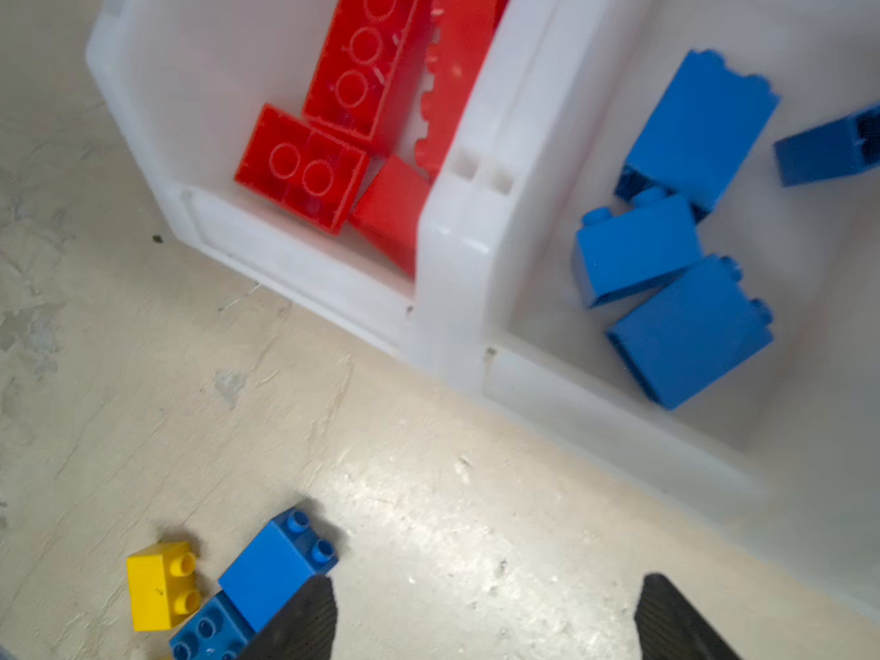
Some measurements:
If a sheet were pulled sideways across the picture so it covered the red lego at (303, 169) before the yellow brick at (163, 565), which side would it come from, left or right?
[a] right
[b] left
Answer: [a] right
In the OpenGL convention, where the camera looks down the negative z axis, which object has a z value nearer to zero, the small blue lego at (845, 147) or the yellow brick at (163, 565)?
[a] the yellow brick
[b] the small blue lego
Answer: [b] the small blue lego
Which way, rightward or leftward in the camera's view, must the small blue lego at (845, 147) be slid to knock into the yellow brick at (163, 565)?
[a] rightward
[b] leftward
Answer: [b] leftward
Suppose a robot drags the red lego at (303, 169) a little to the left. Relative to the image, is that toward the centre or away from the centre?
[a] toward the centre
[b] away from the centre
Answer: [b] away from the centre
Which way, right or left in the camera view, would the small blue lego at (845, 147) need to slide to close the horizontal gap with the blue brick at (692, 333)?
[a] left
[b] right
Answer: [a] left
